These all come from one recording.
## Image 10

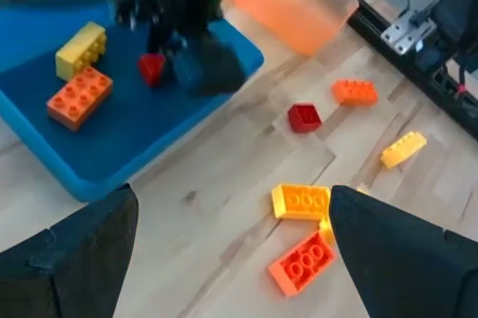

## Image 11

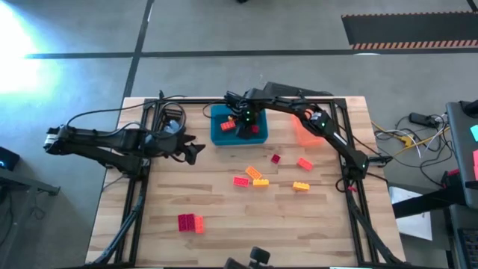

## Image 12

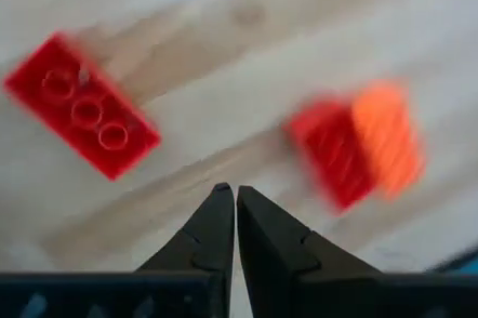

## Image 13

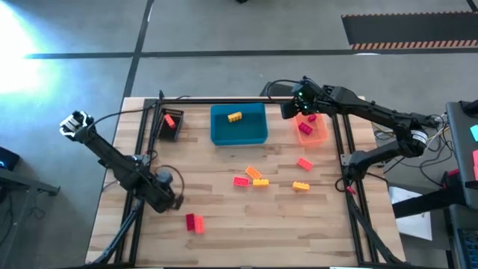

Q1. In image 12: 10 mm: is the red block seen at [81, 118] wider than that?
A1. yes

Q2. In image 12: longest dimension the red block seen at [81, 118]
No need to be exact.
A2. about 66 mm

